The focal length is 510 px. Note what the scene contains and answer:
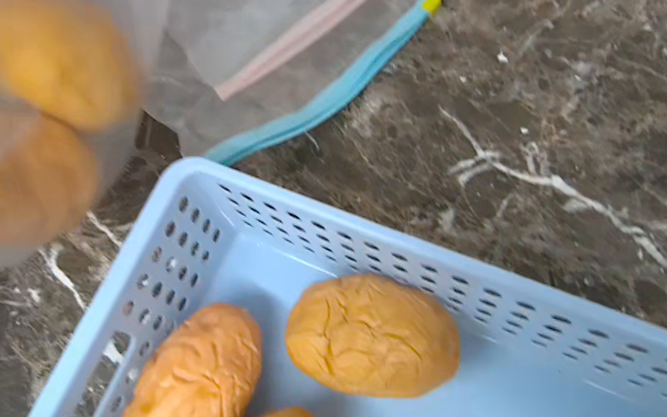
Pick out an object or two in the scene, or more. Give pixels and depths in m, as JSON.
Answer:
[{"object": "blue basket", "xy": [597, 347], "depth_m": 0.238}]

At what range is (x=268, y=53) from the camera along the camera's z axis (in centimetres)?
35.7

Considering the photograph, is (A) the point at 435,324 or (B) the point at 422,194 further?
(B) the point at 422,194

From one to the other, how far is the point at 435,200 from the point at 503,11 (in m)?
0.15

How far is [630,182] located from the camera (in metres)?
0.32

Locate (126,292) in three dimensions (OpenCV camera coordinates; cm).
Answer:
(-10.7, 4.0, 25.6)

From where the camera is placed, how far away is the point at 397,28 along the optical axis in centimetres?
38.0

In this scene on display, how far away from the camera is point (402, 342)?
0.818ft

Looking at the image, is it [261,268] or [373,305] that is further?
[261,268]

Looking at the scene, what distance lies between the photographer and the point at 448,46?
0.37 meters

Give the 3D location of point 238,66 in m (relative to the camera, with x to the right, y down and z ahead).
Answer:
(-0.070, -0.096, 0.360)

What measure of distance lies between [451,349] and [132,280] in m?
0.17

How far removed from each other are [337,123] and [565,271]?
0.17m

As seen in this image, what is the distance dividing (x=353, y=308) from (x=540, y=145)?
168mm

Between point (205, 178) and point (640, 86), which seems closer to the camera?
point (205, 178)

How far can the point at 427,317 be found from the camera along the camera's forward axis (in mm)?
255

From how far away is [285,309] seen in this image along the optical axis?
1.045 ft

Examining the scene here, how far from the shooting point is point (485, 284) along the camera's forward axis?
0.23m
